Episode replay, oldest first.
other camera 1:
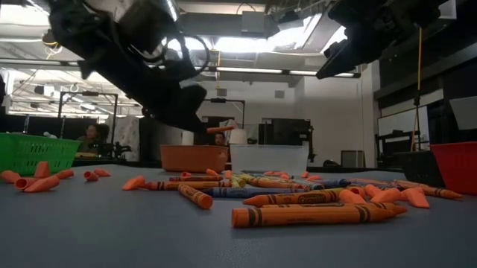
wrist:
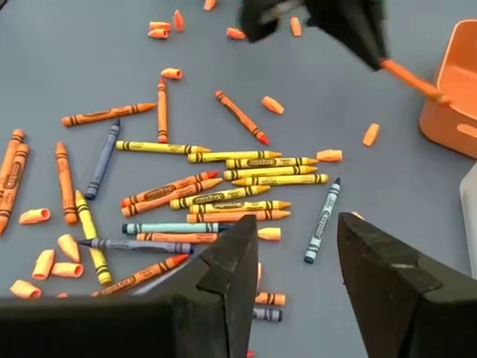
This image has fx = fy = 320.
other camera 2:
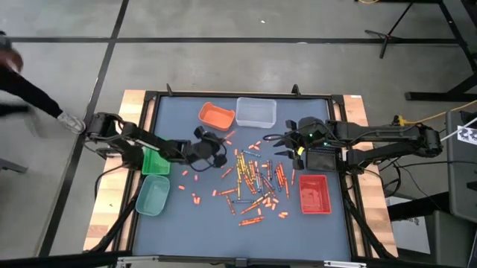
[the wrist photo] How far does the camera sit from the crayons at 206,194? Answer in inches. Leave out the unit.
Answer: 12.0
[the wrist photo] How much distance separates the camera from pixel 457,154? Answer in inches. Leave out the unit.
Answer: 12.9
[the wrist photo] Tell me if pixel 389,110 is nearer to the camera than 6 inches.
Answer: Nope.
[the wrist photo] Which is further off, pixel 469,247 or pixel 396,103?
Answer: pixel 396,103
